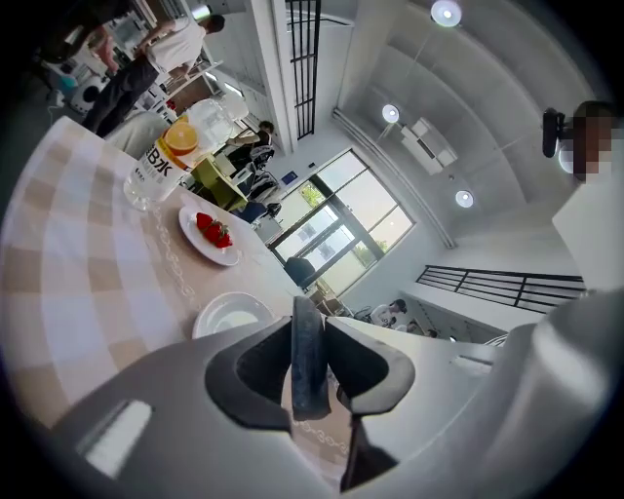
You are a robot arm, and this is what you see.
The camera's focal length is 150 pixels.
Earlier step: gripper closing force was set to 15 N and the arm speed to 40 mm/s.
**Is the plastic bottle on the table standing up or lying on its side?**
Standing up

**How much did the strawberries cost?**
Can't tell from the photo

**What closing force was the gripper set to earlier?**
The gripper closing force was set to 15 N.

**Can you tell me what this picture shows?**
A fisheye view past a dark gripper shows a checked table with strawberries on a plate and a bottle, in a bright high-ceilinged room with people in the background.

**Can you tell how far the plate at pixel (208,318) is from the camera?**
About 13 centimeters

